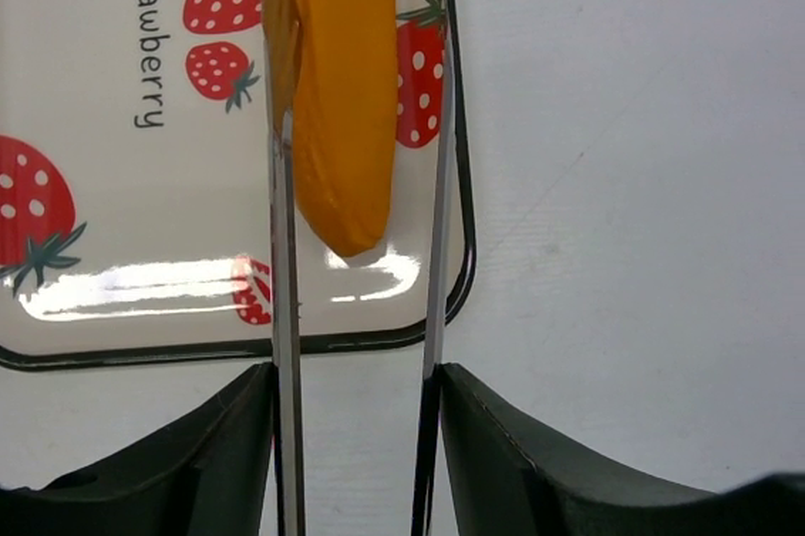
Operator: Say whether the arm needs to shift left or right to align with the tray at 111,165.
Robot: Left, judging by the image.
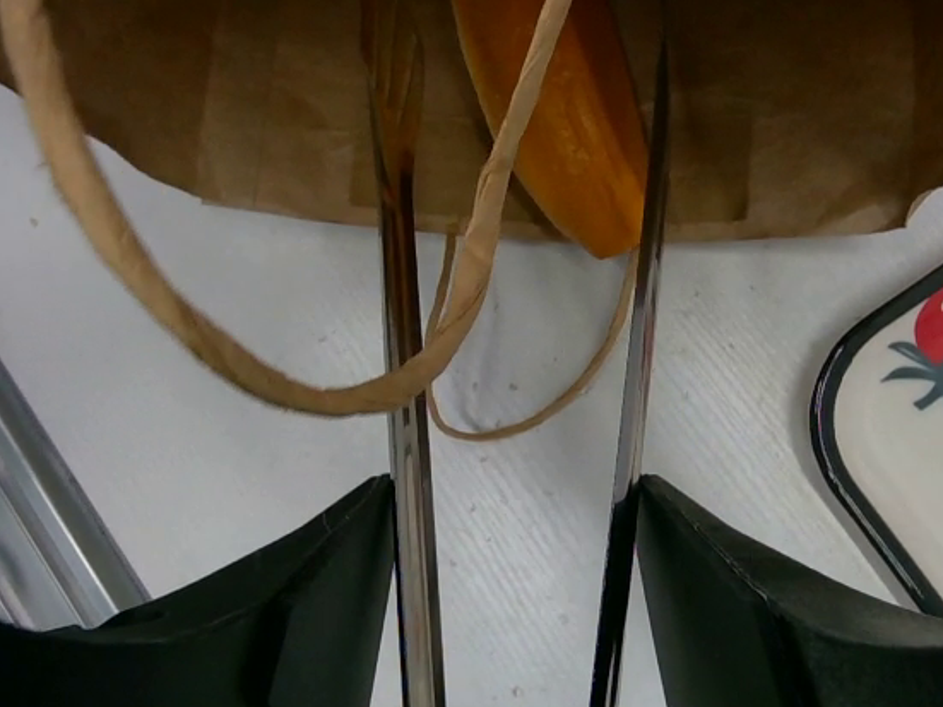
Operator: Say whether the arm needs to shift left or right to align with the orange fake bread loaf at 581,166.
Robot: Right, judging by the image.
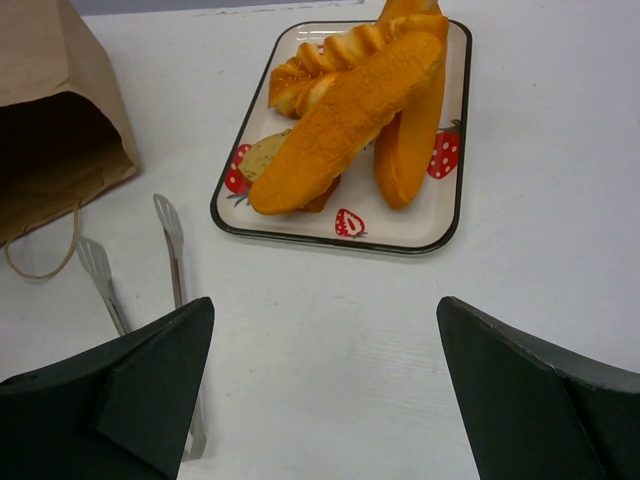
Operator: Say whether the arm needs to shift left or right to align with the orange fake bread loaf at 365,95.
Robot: Right, judging by the image.
